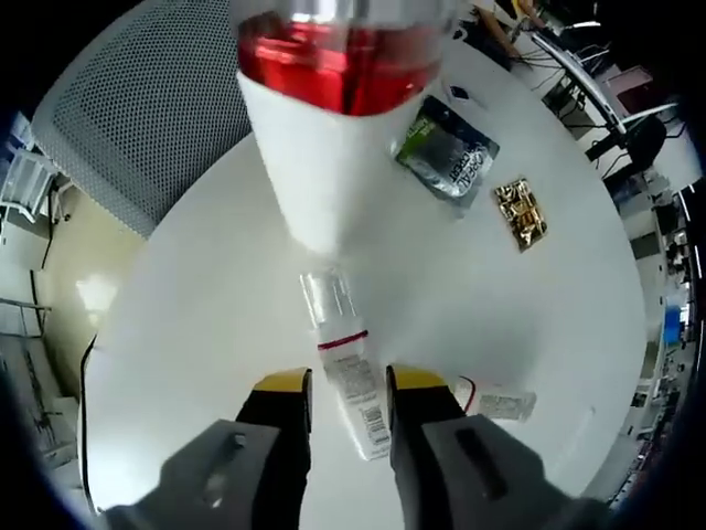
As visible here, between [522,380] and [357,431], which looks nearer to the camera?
[357,431]

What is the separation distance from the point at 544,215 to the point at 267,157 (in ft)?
0.872

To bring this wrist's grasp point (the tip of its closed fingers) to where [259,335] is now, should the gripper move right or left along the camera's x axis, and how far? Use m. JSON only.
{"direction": "left", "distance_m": 0.068}

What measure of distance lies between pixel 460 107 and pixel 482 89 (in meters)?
0.094

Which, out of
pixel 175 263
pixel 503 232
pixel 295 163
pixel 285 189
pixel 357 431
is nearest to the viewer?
pixel 295 163

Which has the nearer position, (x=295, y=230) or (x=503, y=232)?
(x=295, y=230)

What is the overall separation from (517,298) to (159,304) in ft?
0.930

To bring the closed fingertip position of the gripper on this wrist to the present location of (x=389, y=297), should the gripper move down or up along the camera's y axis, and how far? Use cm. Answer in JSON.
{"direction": "up", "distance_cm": 3.4}

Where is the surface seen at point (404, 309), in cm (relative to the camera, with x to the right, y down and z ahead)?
(3.4, 3.0, 14.6)

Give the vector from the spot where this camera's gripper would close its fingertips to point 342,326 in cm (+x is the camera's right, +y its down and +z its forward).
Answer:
(-1.6, -2.4, -1.3)

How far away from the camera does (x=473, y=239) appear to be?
16.3 centimetres

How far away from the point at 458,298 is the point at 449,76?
0.283 m

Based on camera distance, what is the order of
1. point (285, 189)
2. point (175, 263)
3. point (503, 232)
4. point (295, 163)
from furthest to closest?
point (503, 232), point (175, 263), point (285, 189), point (295, 163)

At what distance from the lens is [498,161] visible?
186mm

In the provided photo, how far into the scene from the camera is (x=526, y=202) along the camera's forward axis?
7.10 inches

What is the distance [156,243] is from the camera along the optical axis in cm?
13.1

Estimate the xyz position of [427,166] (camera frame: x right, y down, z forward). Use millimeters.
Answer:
(61, -78, 168)

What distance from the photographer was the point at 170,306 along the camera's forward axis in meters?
0.126

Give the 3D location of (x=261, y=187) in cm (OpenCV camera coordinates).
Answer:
(-6.3, -5.4, 15.0)

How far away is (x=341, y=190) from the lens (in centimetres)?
7.0

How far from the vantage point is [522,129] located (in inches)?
8.33

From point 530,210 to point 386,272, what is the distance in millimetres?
171

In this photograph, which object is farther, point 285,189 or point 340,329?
point 340,329

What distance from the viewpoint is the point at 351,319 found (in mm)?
118

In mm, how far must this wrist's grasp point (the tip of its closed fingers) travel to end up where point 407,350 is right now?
28

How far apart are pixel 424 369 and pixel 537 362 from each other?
0.424ft

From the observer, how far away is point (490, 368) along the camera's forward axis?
5.71 inches
